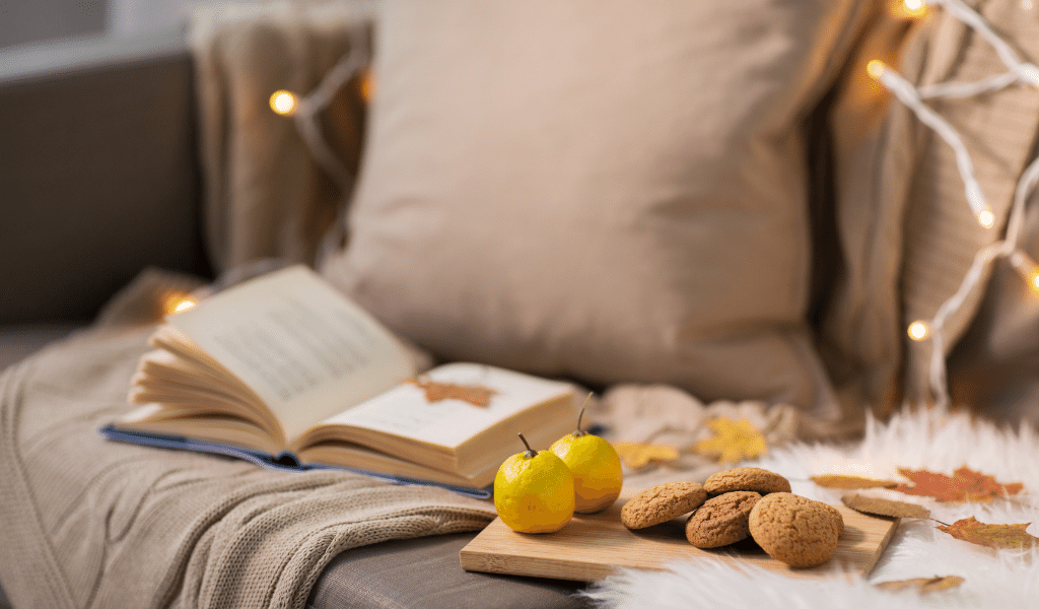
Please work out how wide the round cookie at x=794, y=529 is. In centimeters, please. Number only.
4.9
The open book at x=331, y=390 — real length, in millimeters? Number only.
299
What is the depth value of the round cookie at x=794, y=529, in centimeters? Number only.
65.9
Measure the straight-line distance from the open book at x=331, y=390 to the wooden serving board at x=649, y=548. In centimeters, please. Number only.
29.7
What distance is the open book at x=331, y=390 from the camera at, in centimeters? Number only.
89.5
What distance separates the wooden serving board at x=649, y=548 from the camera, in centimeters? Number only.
69.4
